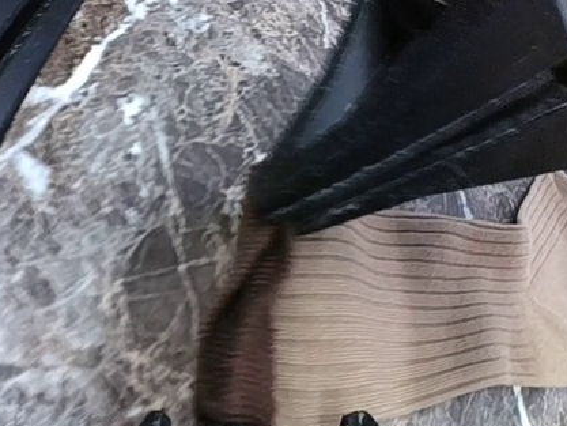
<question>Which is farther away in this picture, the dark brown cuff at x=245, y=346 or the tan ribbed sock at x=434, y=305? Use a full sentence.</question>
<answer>Of the dark brown cuff at x=245, y=346 and the tan ribbed sock at x=434, y=305, the camera is farther from the tan ribbed sock.</answer>
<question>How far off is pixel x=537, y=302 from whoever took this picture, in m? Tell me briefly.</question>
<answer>Pixel x=537, y=302 has a depth from the camera of 0.200m.</answer>
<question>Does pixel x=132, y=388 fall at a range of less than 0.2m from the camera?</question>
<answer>yes</answer>
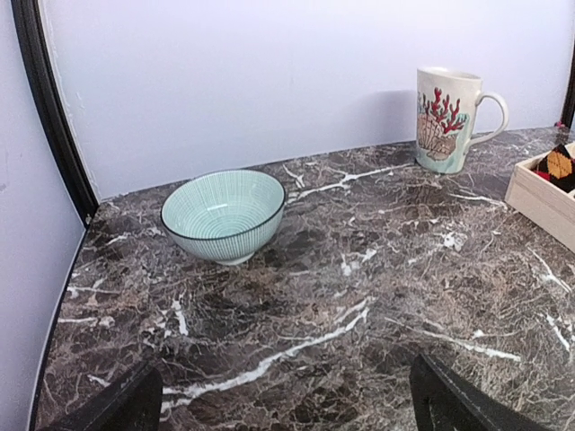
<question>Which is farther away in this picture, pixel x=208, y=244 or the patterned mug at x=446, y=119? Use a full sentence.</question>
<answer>Of pixel x=208, y=244 and the patterned mug at x=446, y=119, the camera is farther from the patterned mug at x=446, y=119.</answer>
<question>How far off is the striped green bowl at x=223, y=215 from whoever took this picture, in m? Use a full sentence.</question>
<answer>The striped green bowl at x=223, y=215 has a depth from the camera of 0.304m.</answer>
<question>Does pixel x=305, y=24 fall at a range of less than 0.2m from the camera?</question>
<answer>no</answer>
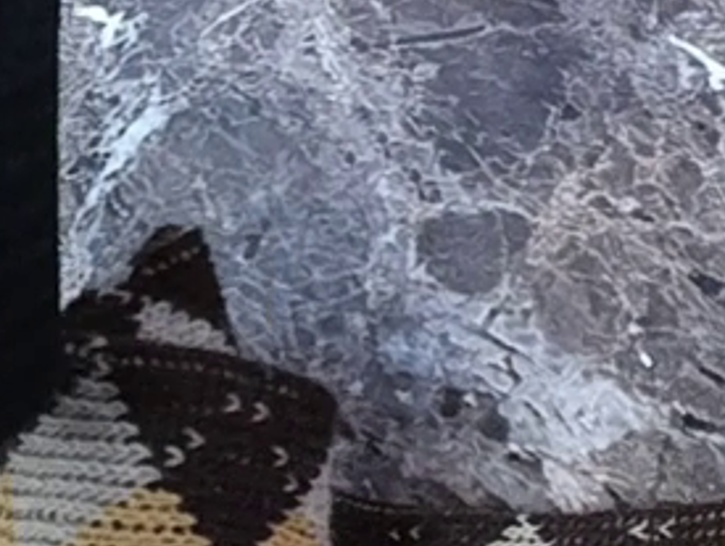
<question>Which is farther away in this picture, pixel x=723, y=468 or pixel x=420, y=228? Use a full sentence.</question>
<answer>Of pixel x=723, y=468 and pixel x=420, y=228, the camera is farther from pixel x=420, y=228.</answer>
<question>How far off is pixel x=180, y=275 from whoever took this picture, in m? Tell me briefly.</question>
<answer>Pixel x=180, y=275 has a depth from the camera of 0.095m.</answer>
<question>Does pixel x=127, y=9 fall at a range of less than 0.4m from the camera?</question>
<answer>yes</answer>
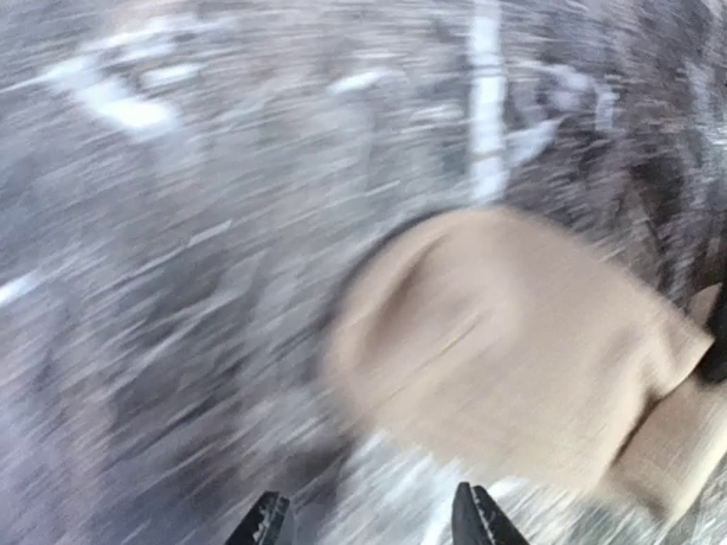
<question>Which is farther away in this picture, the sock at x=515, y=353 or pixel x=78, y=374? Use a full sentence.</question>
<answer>Of the sock at x=515, y=353 and pixel x=78, y=374, the camera is farther from the sock at x=515, y=353.</answer>
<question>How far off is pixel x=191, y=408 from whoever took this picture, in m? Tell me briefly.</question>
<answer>Pixel x=191, y=408 has a depth from the camera of 0.113m.</answer>
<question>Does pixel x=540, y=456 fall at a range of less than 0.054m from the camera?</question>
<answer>no</answer>
